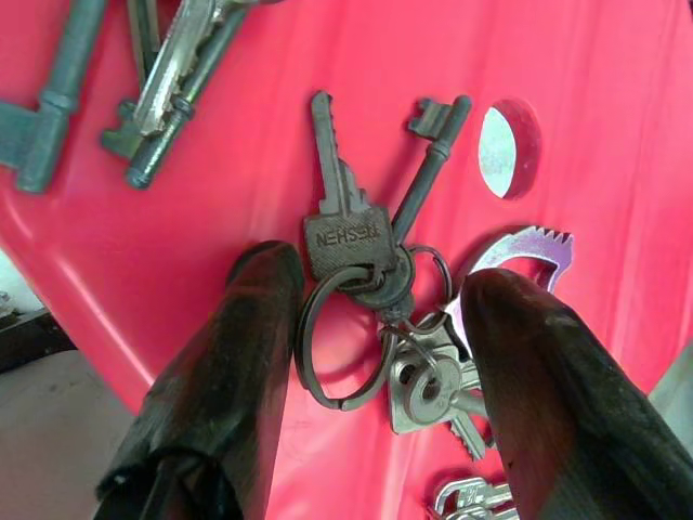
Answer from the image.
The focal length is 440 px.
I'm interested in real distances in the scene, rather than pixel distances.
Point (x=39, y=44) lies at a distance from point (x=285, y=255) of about 6.0 cm.
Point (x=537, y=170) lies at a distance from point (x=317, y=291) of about 9.1 cm.
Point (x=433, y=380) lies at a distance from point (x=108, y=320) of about 8.3 cm.
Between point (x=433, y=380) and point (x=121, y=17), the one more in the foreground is point (x=121, y=17).
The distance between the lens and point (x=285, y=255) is 10.1 cm.
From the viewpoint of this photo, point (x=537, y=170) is 14.6 cm away.
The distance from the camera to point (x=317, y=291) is 10.2 cm.
